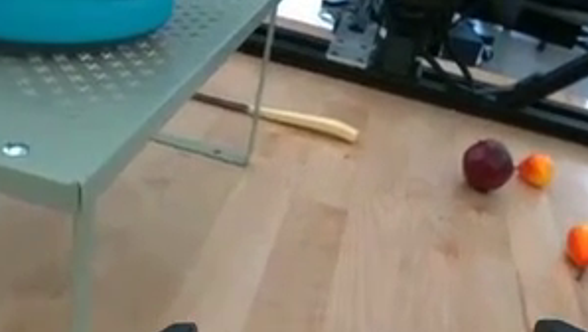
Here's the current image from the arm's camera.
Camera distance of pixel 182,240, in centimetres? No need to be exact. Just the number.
45
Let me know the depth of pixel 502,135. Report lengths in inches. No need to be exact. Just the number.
29
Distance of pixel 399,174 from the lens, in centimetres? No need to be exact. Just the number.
60
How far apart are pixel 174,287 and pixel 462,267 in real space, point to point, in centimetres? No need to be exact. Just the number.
22
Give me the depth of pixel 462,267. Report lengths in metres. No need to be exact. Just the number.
0.49
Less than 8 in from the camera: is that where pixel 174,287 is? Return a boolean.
False
